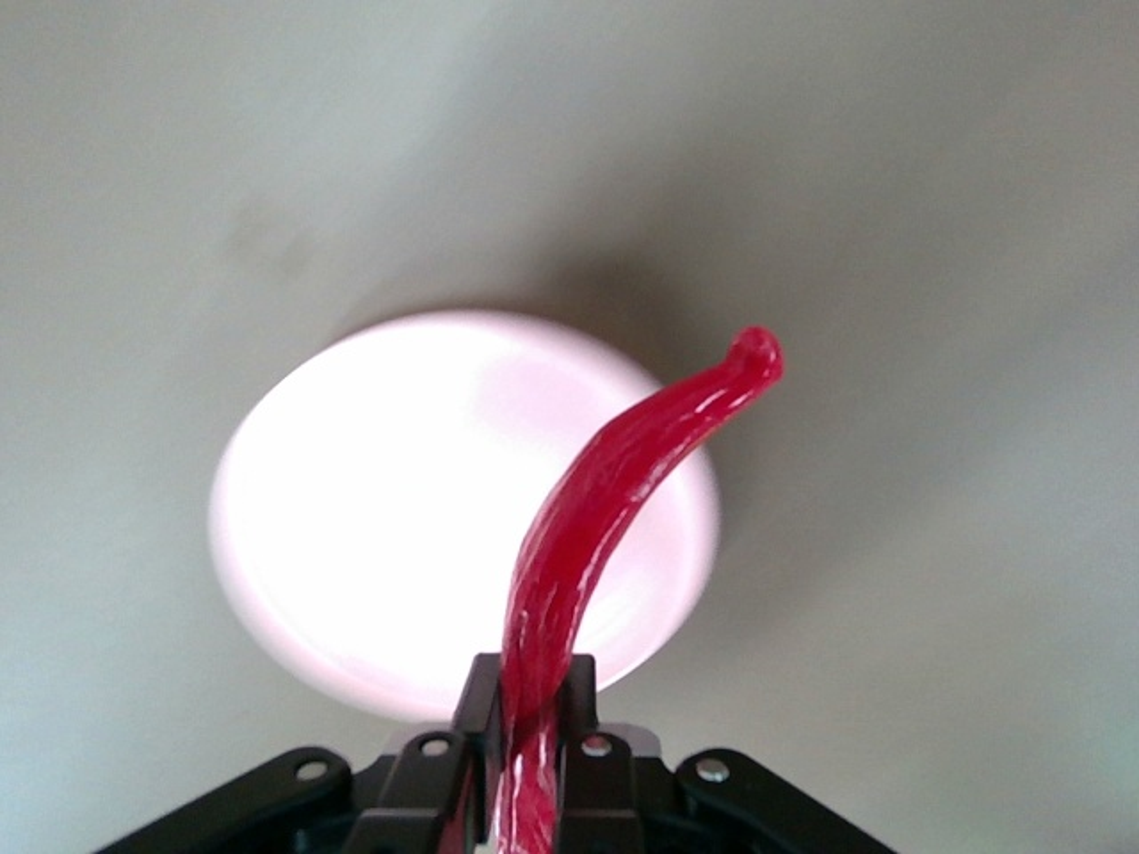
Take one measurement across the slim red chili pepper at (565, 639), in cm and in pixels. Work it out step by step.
True size ≈ 9.4 cm
Endpoints: (486, 805), (691, 376)
Size in the image = √((691 - 486)² + (805 - 376)²) = 475 px
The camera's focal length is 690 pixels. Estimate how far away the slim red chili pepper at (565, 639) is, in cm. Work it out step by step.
Distance = focal length · true size / size in the image = 690 · 9.4 / 475 = 13.7 cm
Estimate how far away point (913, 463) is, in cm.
30.3
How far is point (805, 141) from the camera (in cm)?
24.1
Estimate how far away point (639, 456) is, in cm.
13.7
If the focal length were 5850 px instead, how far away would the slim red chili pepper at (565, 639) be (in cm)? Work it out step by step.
Distance = focal length · true size / size in the image = 5850 · 9.4 / 475 = 115.8 cm
